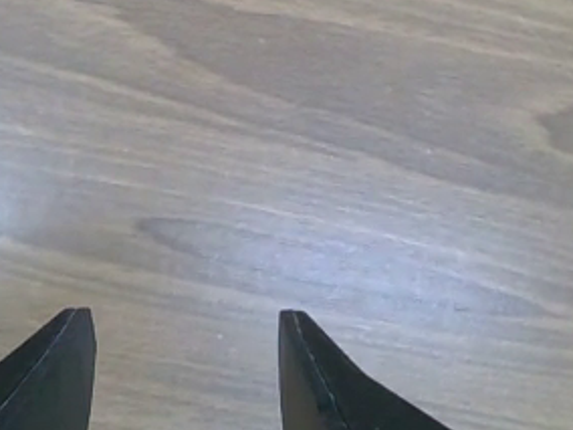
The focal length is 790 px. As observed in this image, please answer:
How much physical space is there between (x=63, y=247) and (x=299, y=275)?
0.081m

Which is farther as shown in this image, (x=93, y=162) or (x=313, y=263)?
(x=313, y=263)

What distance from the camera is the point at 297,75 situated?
0.915 ft

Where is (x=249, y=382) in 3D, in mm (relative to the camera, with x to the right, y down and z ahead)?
(-13, 57, 269)

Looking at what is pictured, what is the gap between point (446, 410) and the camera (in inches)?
11.45

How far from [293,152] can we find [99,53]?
7.4 centimetres

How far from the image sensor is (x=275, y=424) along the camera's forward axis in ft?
0.888

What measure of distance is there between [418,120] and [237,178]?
0.071 m

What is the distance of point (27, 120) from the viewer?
25.0 cm

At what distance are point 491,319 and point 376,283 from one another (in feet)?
0.156

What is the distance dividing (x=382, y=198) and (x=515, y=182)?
0.054 metres

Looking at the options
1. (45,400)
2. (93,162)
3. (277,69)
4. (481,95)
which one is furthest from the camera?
(481,95)

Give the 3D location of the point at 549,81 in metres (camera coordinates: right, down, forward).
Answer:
(0.099, -0.050, 0.309)

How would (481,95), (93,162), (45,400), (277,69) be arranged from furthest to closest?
1. (481,95)
2. (277,69)
3. (93,162)
4. (45,400)

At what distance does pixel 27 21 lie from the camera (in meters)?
0.251

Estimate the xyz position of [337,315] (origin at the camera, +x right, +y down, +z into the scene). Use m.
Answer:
(0.018, 0.035, 0.280)

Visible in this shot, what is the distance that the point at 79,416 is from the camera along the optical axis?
125mm

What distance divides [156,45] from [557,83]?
15.4 centimetres

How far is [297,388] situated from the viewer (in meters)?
0.108

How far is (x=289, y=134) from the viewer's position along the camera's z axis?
27.7 cm

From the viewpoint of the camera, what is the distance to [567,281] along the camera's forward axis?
0.308 metres

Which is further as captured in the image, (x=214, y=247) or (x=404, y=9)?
(x=404, y=9)
